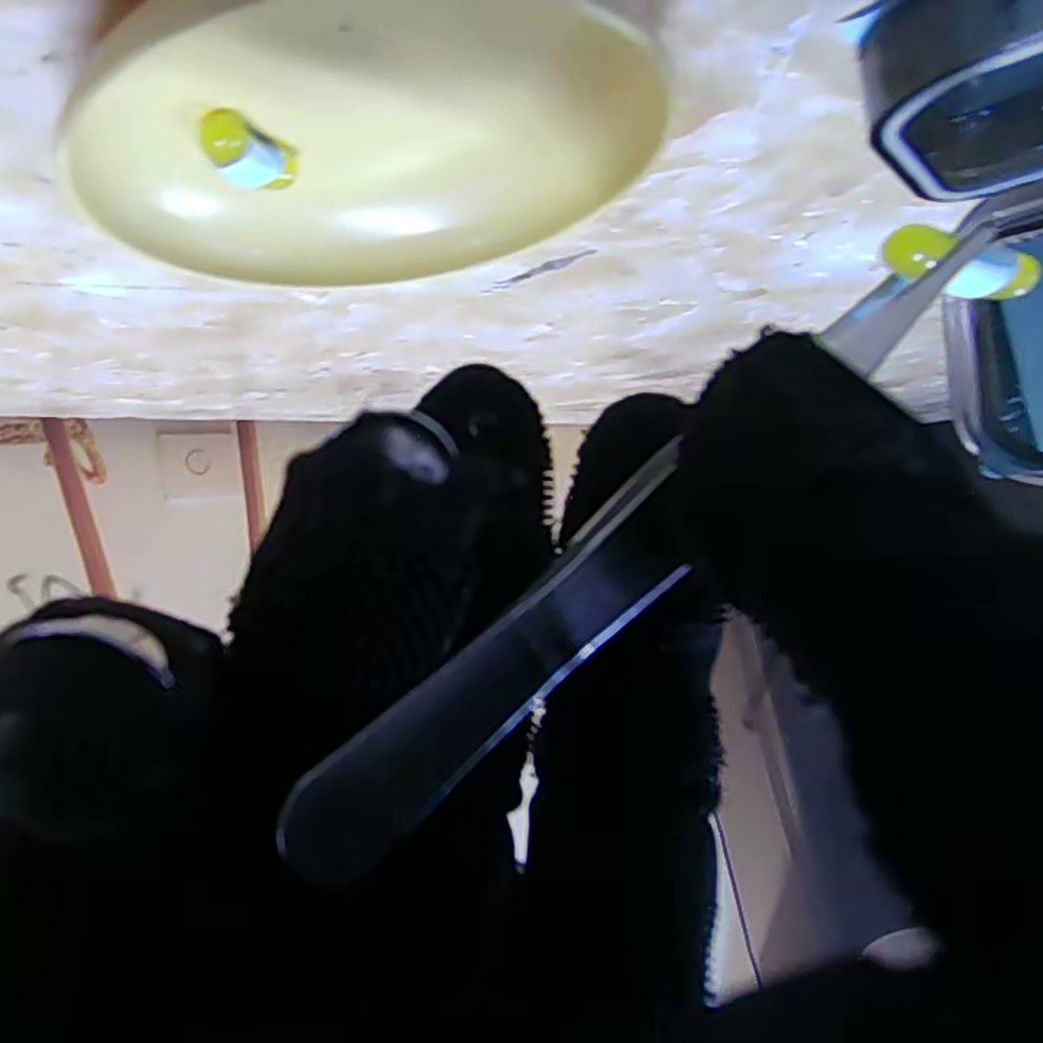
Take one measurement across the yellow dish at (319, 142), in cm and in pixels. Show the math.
Physical size: about 9.6 cm
Opposite edges: (60, 142), (661, 142)
Apparent size = 661 - 60 = 601 px
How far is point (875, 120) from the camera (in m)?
0.134
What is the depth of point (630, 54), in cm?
11.2
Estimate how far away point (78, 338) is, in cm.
27.0
